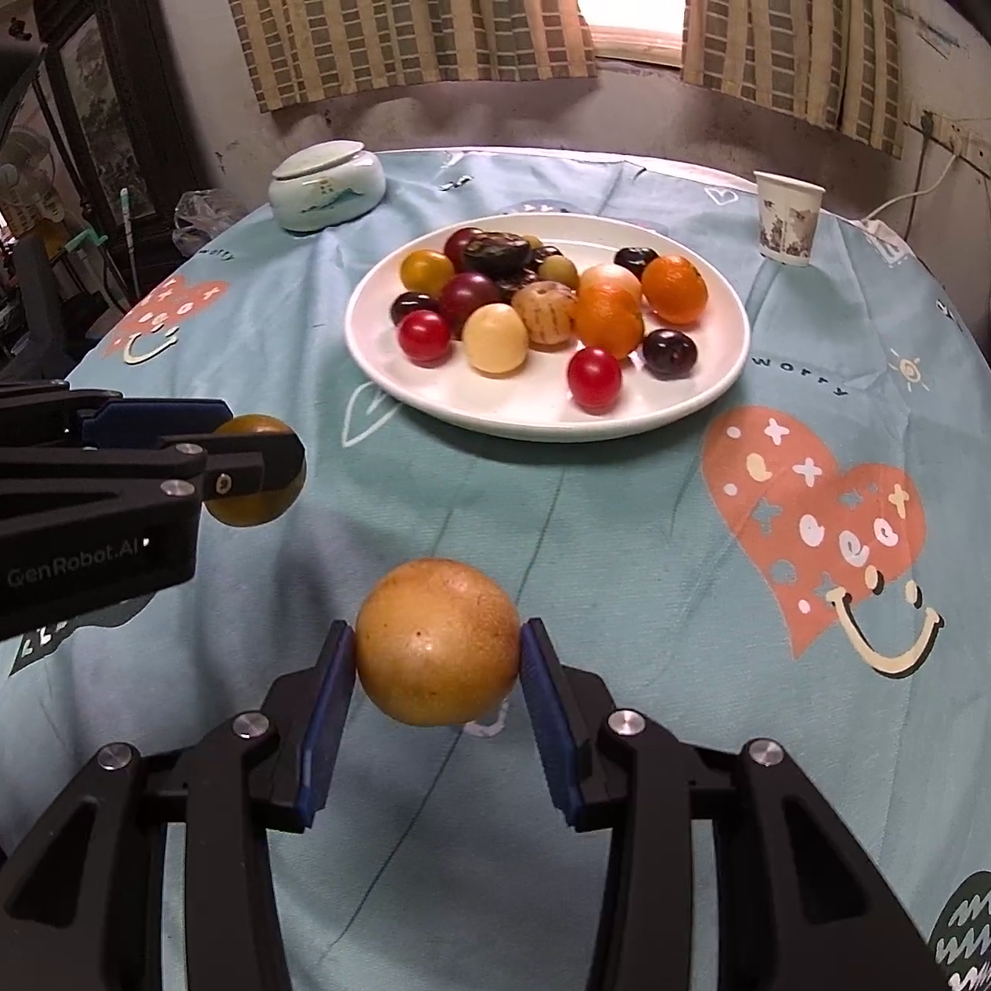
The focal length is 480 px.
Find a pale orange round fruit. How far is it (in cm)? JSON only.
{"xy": [437, 643], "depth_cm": 10.9}
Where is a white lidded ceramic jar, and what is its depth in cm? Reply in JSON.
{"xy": [328, 185], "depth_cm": 41.3}
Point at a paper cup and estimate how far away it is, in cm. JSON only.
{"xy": [788, 218], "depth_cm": 28.2}
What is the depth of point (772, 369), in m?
0.248
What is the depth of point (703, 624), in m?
0.179
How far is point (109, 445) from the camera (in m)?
0.127
